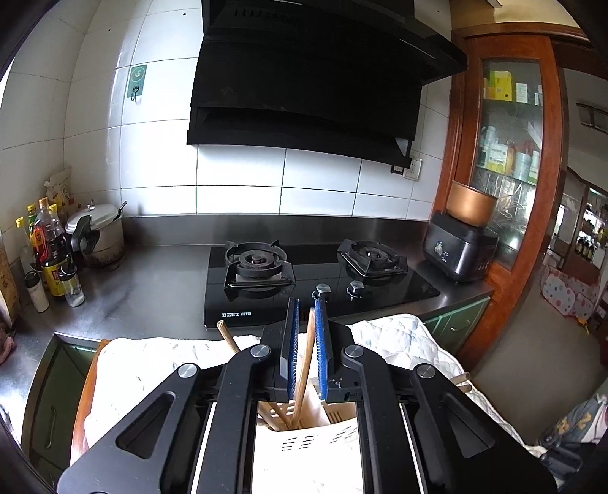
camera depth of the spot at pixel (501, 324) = 75.9 centimetres
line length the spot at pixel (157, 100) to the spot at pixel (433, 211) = 141.2 centimetres
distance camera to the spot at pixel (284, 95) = 65.9 centimetres
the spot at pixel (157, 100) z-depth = 59.4 centimetres
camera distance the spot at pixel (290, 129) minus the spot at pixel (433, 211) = -42.8 centimetres
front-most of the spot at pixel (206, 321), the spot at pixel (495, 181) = the spot at pixel (206, 321)
